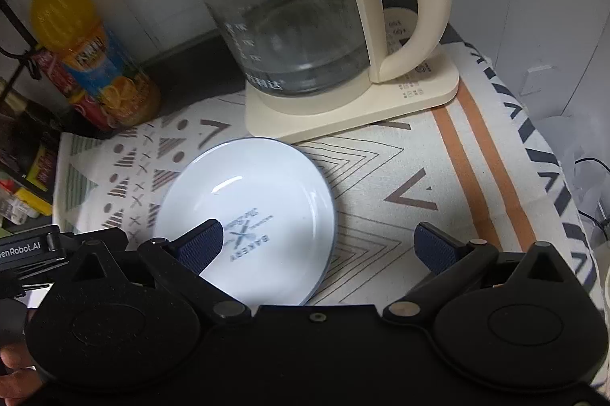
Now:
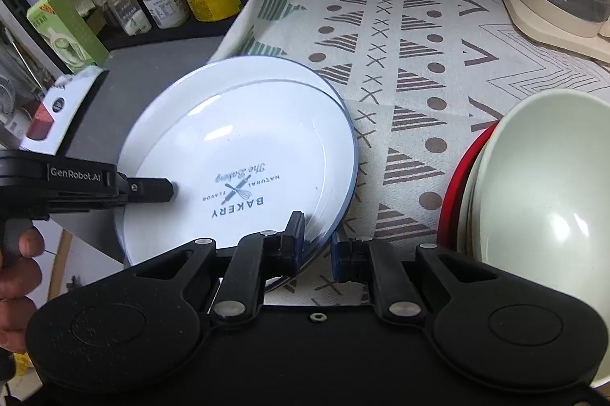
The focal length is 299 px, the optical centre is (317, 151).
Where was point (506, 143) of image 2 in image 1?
hidden
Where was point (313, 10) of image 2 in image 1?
[102, 183]
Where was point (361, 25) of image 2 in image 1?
[126, 196]
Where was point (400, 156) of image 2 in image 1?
hidden
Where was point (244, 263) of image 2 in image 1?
on the gripper
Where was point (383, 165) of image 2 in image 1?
hidden
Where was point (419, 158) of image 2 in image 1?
hidden
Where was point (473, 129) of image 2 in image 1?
hidden
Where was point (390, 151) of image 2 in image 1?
hidden
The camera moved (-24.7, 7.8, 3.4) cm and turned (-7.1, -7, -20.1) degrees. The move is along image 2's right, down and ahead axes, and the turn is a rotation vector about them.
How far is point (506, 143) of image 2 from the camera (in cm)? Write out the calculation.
Match in image 1: hidden, so can't triangulate
Depth ≈ 12.1 cm
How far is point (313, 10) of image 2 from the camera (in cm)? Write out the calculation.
Match in image 1: (102, 183)
Lens distortion: too large to triangulate
Depth ≈ 33.9 cm
